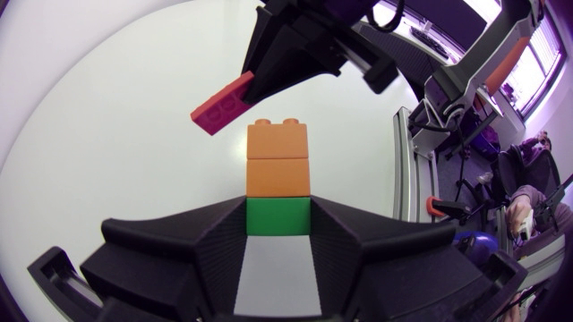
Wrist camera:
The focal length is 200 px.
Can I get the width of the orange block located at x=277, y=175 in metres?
0.019 m
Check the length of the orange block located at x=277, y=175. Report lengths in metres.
0.032 m
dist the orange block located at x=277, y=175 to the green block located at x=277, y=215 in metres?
0.020 m
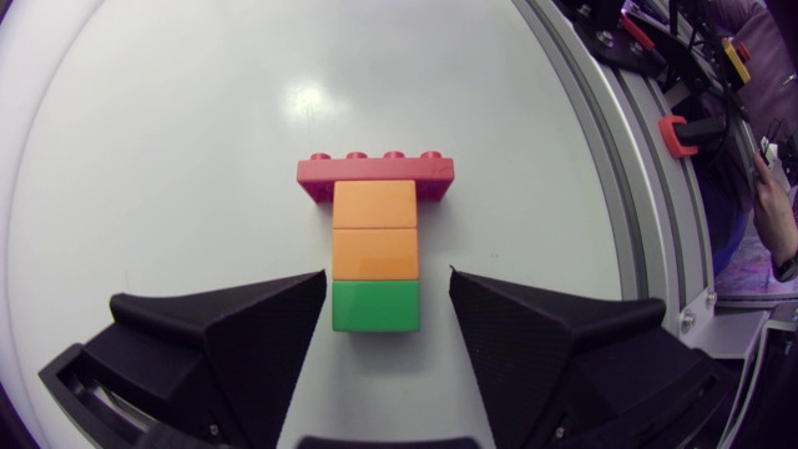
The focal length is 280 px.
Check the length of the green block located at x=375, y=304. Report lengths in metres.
0.033 m
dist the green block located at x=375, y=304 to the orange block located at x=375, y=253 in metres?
0.020 m
